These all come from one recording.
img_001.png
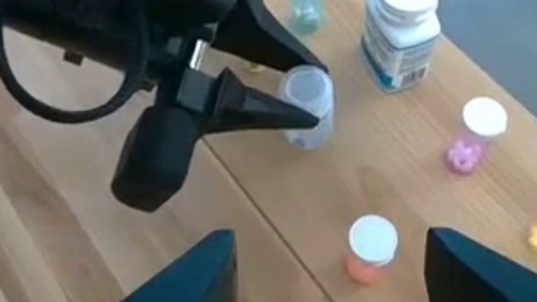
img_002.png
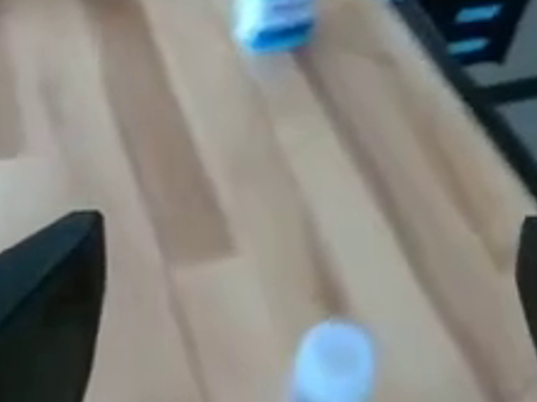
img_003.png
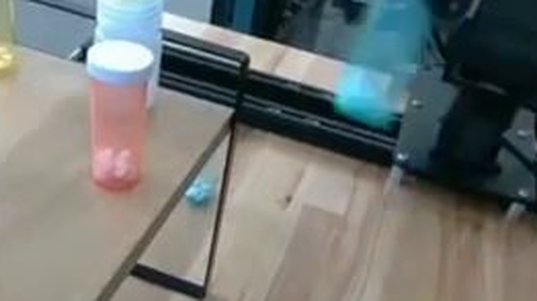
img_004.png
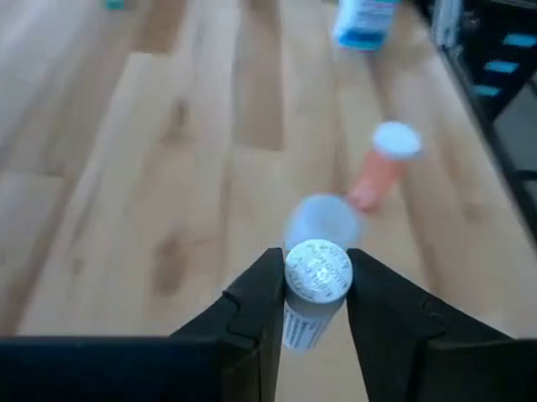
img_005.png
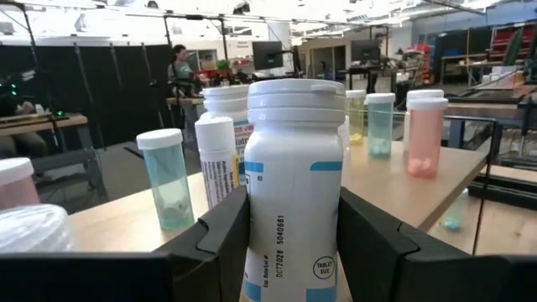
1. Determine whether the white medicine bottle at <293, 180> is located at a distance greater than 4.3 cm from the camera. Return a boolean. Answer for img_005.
true
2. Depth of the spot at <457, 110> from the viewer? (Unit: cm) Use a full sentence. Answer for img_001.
Looking through the camera, the spot at <457, 110> is about 41.7 cm away.
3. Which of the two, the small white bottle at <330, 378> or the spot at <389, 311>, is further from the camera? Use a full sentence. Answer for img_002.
Given the small white bottle at <330, 378> and the spot at <389, 311>, the farther one from the lens is the spot at <389, 311>.
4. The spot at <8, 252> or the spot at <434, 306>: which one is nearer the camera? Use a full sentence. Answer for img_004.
Depth-wise, of the spot at <8, 252> and the spot at <434, 306>, the nearer is the spot at <434, 306>.
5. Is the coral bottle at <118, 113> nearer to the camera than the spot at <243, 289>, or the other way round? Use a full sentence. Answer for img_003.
Of the spot at <243, 289> and the coral bottle at <118, 113>, the camera is closer to the coral bottle at <118, 113>.
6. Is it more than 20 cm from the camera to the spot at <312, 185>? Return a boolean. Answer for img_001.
true
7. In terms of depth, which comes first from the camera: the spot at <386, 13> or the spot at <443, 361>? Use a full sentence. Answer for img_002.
Between the spot at <386, 13> and the spot at <443, 361>, the one more in the foreground is the spot at <443, 361>.
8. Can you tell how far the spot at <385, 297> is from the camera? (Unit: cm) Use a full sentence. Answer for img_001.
The camera is separated from the spot at <385, 297> by 35.8 cm.
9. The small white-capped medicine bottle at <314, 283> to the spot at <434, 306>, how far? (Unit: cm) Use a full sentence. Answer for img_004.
Measured in 3D, the distance from the small white-capped medicine bottle at <314, 283> to the spot at <434, 306> is 2.8 cm.
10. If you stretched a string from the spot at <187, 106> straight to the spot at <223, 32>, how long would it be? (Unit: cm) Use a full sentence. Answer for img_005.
distance from the spot at <187, 106> to the spot at <223, 32> is roughly 187.5 cm
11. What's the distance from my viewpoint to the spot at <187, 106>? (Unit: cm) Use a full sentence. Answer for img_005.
In camera coordinates, the spot at <187, 106> has a depth of 312.2 cm.
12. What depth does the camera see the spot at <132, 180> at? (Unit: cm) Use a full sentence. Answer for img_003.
The spot at <132, 180> is at a depth of 29.8 cm.
